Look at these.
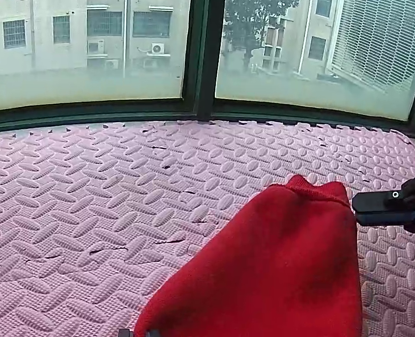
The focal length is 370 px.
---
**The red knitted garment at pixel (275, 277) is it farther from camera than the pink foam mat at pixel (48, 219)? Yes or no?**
No

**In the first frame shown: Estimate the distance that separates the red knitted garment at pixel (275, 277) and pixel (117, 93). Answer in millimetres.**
480 millimetres

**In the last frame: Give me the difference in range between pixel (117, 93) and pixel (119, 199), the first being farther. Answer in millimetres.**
241 millimetres

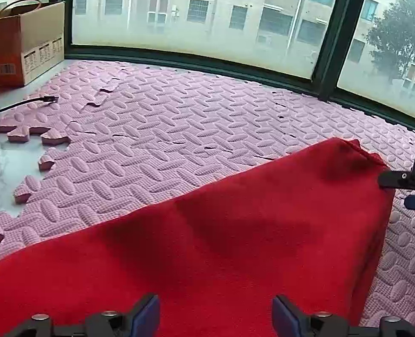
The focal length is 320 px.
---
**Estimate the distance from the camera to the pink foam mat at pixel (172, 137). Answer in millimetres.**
390 millimetres

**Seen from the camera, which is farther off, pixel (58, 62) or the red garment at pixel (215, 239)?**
Pixel (58, 62)

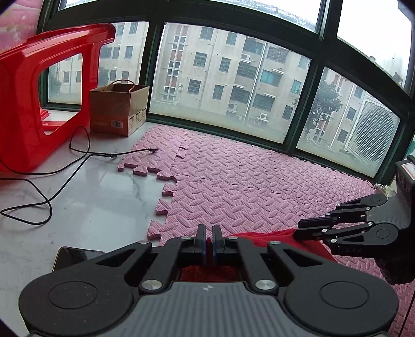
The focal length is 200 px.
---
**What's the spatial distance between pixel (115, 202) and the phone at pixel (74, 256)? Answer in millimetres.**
138 millimetres

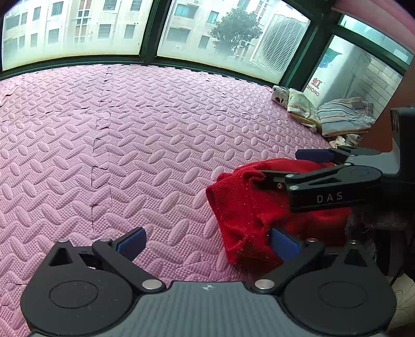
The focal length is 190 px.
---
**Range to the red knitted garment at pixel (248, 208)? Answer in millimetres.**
160 millimetres

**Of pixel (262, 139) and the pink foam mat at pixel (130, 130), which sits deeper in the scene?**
Pixel (262, 139)

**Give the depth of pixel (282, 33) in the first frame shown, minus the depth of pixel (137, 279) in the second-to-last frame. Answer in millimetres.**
588 millimetres

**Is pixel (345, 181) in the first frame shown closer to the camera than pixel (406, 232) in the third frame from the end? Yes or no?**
No

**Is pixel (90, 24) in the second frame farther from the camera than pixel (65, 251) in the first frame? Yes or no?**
Yes

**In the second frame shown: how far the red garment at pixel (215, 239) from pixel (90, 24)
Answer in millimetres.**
661 millimetres

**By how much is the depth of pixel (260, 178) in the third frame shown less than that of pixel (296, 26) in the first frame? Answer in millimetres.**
166 millimetres

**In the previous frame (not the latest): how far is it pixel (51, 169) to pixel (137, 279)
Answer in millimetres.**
438 millimetres

